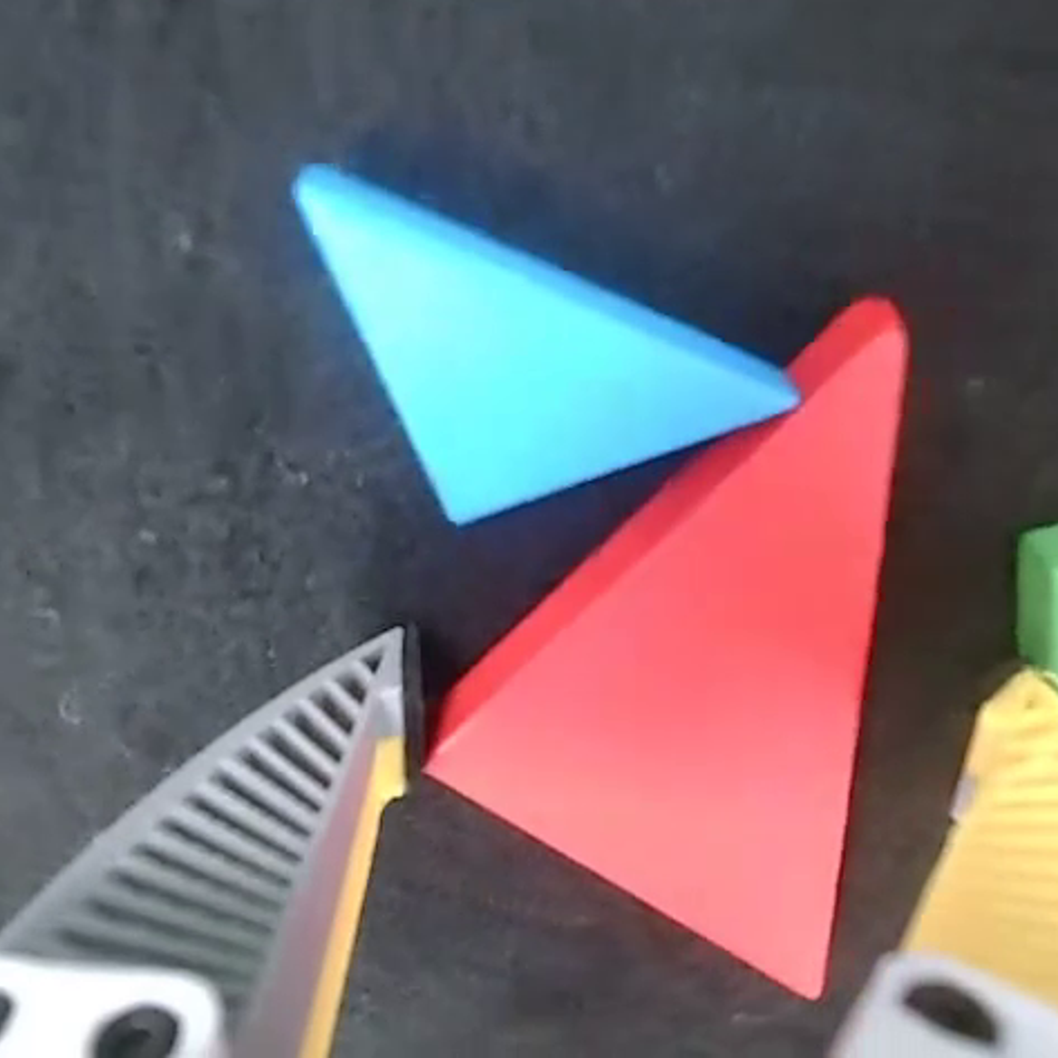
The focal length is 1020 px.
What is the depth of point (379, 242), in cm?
8.1
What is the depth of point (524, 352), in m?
0.086
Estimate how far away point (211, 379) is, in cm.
9.4
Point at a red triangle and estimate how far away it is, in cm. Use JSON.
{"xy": [716, 725], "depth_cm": 10.8}
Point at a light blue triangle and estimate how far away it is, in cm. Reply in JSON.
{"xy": [515, 354], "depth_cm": 8.6}
